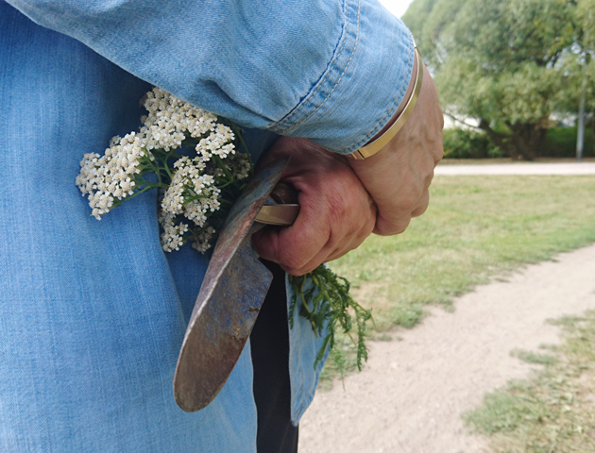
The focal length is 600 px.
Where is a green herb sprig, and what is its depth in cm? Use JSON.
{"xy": [330, 312], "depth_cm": 44.2}
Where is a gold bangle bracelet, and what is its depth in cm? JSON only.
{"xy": [399, 120], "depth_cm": 33.3}
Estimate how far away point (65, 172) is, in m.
0.290
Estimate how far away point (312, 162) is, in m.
0.373
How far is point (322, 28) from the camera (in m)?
0.280
